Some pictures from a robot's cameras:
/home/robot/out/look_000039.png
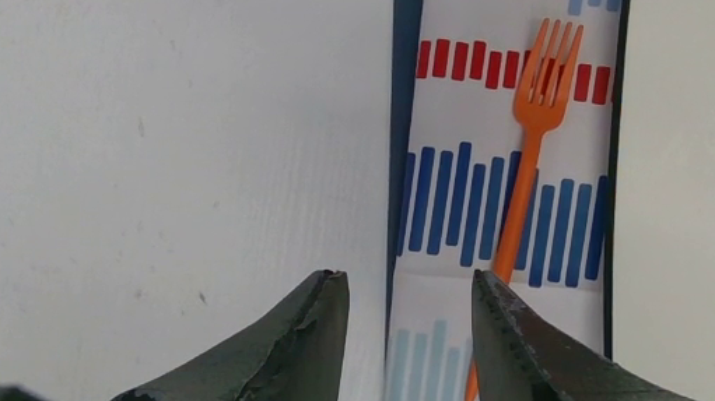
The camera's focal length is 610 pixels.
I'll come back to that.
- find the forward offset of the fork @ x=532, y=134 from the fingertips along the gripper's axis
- Roughly 12 cm.
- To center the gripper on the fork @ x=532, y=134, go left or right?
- Right.
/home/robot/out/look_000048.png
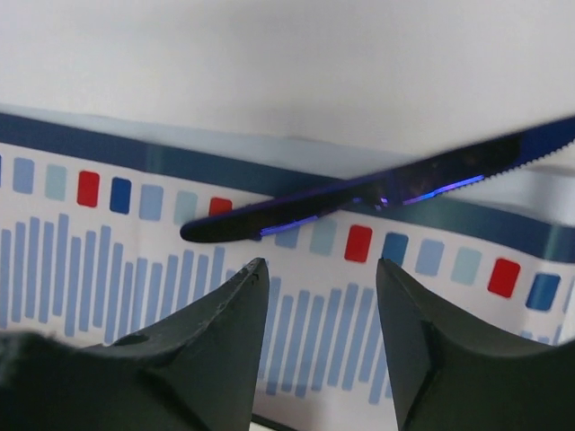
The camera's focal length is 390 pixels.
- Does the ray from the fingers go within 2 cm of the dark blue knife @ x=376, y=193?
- No.
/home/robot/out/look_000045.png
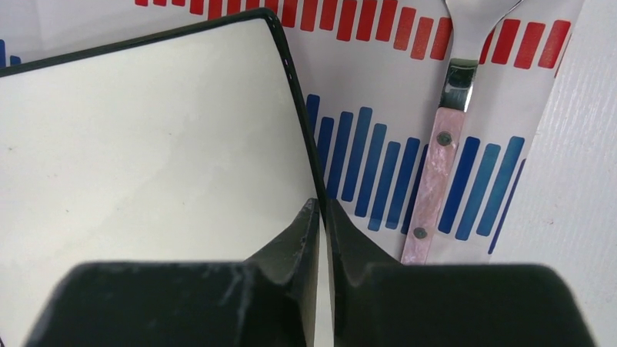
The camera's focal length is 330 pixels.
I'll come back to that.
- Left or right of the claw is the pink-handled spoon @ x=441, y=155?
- Right.
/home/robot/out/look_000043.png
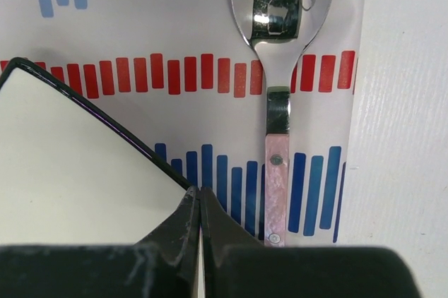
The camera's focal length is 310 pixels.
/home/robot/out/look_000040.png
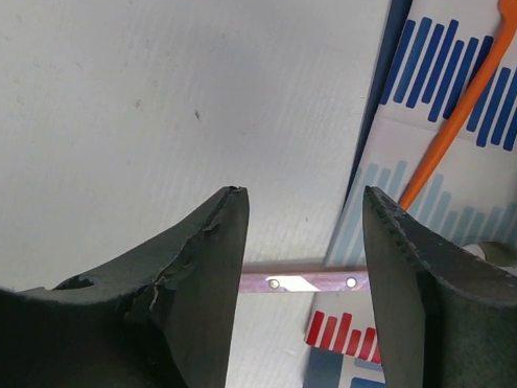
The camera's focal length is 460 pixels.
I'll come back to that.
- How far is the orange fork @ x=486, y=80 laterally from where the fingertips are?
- Right: 10 cm.
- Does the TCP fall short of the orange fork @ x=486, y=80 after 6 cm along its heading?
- Yes.
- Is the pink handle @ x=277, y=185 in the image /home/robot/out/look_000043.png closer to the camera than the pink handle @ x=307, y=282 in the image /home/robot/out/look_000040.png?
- Yes.
